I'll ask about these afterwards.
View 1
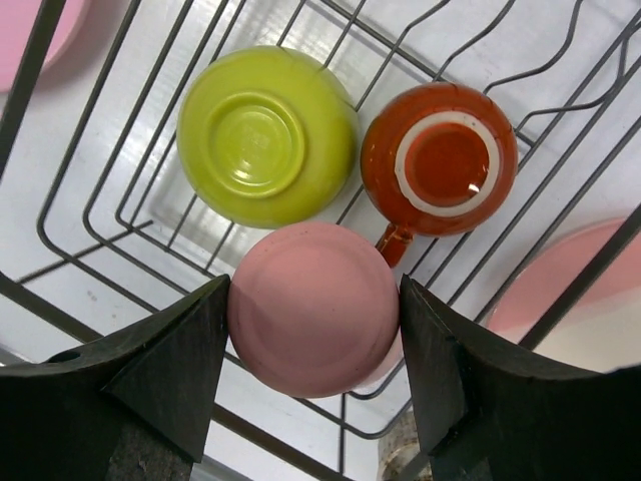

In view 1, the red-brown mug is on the right.
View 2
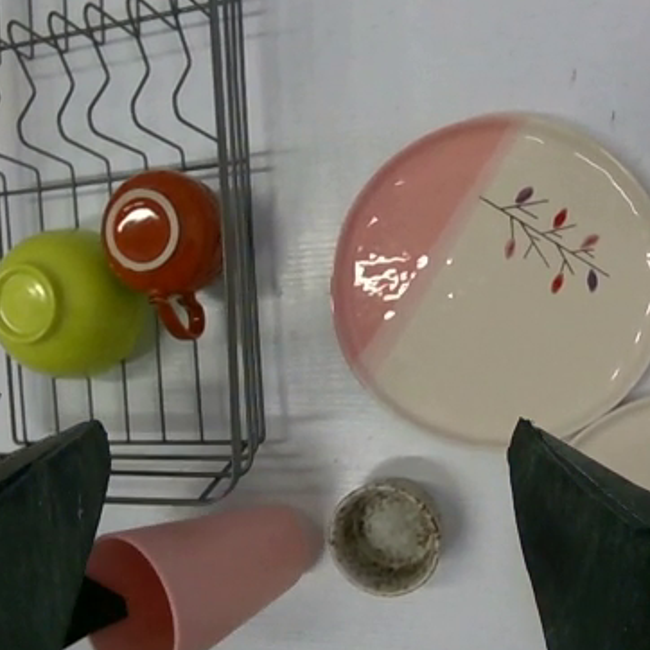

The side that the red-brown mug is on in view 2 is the left.
